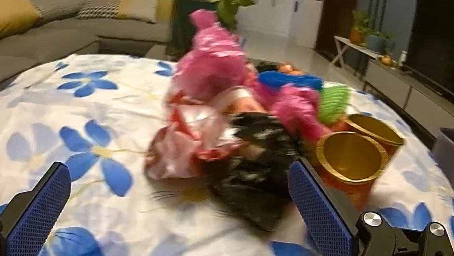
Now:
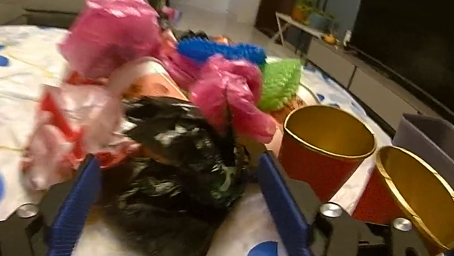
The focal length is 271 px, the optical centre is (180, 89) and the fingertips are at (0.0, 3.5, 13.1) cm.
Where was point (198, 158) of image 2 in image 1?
[281, 147]
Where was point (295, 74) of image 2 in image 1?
[345, 96]
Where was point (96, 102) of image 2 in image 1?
[209, 116]
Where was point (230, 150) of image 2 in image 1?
[299, 147]
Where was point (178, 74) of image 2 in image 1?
[260, 97]
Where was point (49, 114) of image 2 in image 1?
[176, 124]
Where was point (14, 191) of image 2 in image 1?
[139, 181]
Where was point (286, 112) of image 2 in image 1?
[336, 126]
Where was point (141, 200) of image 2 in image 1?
[238, 182]
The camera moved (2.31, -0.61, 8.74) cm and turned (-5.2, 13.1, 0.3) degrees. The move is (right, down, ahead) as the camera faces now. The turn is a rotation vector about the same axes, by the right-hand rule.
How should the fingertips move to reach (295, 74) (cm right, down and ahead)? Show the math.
Match in image 1: (345, 96)
Lens distortion: too large to triangulate
Depth ≈ 24.0 cm
Right of the camera ≈ 10.8 cm
Down from the camera ≈ -1.5 cm
Offset = (right, down, depth) - fingertips = (10.8, -1.5, 24.0) - (0.0, 3.5, 13.1) = (10.8, -5.0, 10.9) cm
Is that point where the fingertips would close? no
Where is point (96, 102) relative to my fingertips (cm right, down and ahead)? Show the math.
Match in image 1: (209, 116)
Lens distortion: small
With the camera's turn undone = (209, 116) rotated by (5.2, -13.1, -0.3) degrees = (147, 91)
Shift in x = 147 - 96 = 51 px
Pixels from centre = 147 - 180 = -33 px
Depth = (focal length * move right - pixels from centre * move ahead) / shift = (271 * 2.31 - (-33) * 8.74) / 51 = (626.01 - (-288.42)) / 51 = 914.43 / 51 = 17.9 cm
Right of the camera ≈ -5.7 cm
Down from the camera ≈ 0.9 cm
Offset = (right, down, depth) - fingertips = (-5.7, 0.9, 17.9) - (0.0, 3.5, 13.1) = (-5.7, -2.6, 4.8) cm
Is that point where the fingertips would close? no
